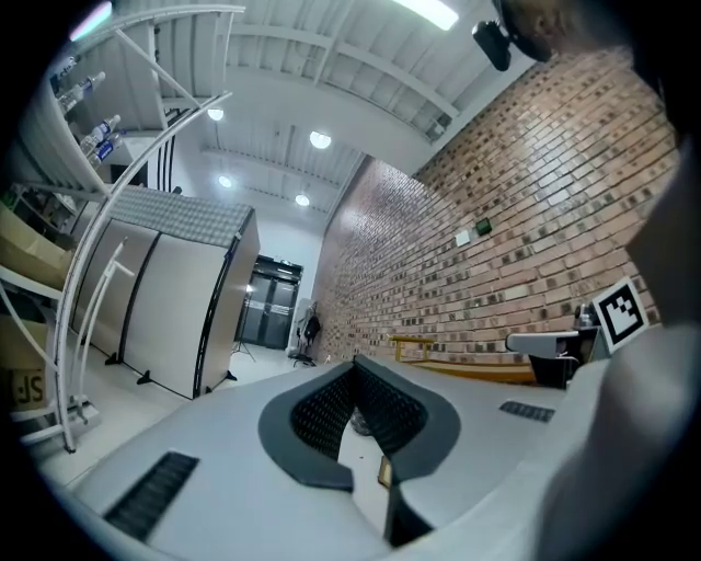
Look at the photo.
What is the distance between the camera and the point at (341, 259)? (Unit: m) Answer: 3.48 meters.
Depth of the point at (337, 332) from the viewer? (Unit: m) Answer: 2.57 meters.
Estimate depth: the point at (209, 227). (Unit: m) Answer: 1.23 meters.
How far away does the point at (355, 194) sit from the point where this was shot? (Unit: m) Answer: 3.83 meters.
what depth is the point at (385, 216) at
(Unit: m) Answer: 2.06 meters.
